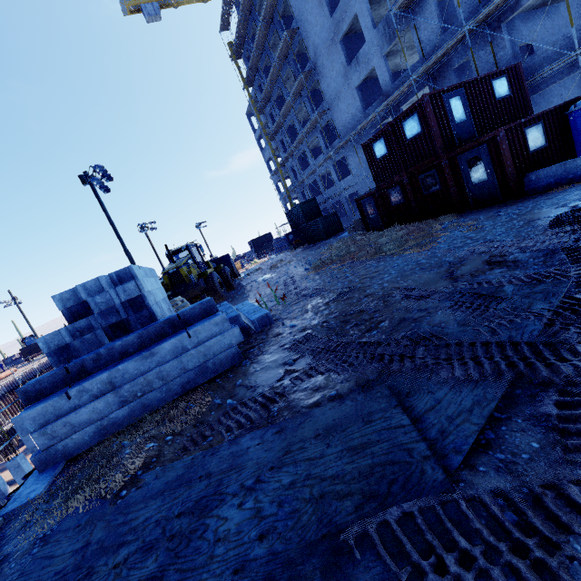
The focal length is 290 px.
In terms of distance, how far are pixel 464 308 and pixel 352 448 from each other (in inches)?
122

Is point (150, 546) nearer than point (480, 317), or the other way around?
point (150, 546)

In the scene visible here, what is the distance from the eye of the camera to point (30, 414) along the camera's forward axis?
202 inches

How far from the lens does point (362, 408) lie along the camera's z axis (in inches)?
130

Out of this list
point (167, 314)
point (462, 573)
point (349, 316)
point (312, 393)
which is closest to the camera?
point (462, 573)

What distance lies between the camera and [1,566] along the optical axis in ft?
10.9

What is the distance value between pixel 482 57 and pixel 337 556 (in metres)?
23.5

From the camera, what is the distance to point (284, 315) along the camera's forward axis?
28.8 ft

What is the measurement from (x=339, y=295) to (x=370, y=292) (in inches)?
44.9

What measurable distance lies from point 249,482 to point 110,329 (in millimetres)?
5819

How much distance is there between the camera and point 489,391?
9.39 ft

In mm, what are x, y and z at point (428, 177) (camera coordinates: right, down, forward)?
(6512, -5316, 13664)

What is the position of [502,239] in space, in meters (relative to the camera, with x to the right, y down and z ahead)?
(5.18, -1.25, 7.10)

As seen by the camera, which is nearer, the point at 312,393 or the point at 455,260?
the point at 312,393

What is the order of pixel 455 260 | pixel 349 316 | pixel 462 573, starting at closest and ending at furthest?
pixel 462 573, pixel 349 316, pixel 455 260

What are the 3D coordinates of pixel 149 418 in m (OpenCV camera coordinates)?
(-2.63, 2.38, 5.42)

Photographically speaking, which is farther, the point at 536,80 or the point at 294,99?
the point at 294,99

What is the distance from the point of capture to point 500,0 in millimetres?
13977

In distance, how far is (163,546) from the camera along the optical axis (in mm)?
2605

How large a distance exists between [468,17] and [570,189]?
1431 cm

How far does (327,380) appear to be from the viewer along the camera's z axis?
167 inches

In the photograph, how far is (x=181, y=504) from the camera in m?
3.02

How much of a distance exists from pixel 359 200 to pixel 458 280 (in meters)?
14.4
